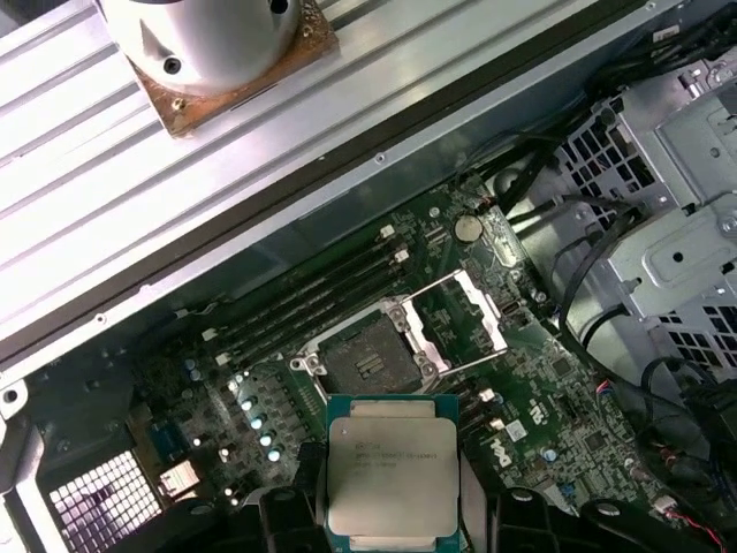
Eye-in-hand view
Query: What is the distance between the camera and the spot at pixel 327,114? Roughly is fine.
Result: About 375 millimetres from the camera.
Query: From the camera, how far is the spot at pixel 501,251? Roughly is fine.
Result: Roughly 342 millimetres.
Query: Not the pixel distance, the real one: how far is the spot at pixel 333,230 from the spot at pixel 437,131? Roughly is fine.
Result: 126 millimetres or so.
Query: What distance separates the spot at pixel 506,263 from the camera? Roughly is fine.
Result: Approximately 341 millimetres.
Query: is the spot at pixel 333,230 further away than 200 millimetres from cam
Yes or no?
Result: yes
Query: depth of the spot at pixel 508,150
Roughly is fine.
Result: Close to 362 millimetres.
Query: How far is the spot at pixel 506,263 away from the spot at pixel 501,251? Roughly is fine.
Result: roughly 9 millimetres
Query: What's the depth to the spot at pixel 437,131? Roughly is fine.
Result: It's roughly 196 millimetres from the lens.
